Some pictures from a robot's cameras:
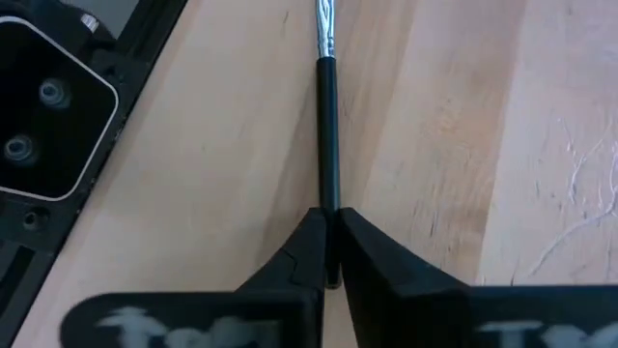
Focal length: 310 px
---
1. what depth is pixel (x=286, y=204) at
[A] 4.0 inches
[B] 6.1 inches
[A]
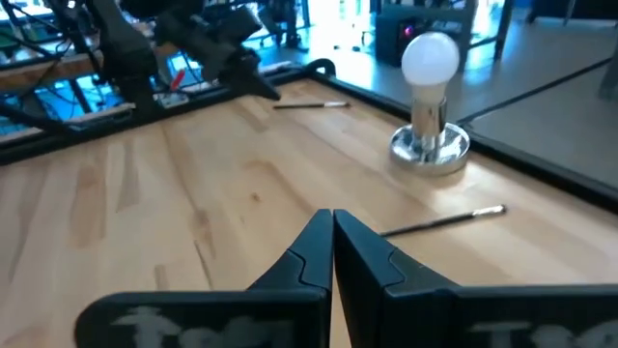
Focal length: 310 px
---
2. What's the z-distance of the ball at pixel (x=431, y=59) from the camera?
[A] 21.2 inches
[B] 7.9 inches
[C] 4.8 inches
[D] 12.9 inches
[D]
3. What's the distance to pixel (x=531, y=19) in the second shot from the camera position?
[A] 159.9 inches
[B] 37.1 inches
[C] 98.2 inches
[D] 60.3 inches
[A]
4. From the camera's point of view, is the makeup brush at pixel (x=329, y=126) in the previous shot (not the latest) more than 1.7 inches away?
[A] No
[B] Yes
[B]
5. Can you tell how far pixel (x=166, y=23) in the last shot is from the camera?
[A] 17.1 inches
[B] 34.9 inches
[A]
